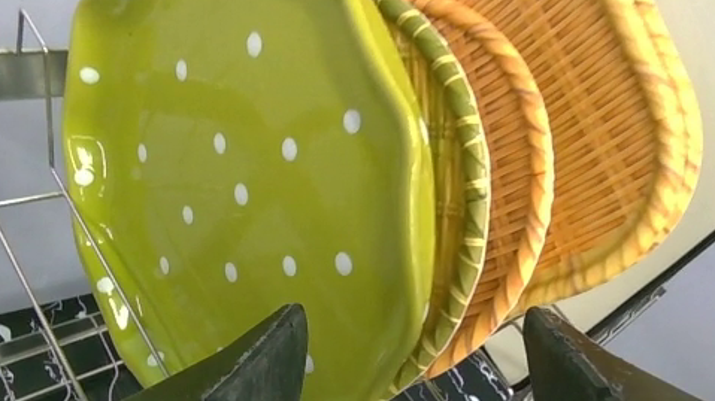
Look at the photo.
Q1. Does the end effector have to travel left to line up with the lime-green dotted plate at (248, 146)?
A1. Yes.

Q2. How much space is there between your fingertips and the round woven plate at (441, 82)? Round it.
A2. About 9cm.

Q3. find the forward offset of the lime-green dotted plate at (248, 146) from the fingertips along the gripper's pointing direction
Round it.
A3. About 7cm.

